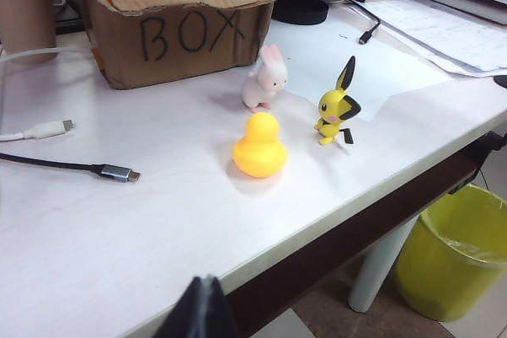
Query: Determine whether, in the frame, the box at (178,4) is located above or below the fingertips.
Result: Above
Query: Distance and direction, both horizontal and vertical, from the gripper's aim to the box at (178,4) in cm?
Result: 4.3cm to the left; 2.6cm up
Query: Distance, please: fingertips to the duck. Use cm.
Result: ~20.4cm
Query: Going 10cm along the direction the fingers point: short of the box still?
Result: Yes
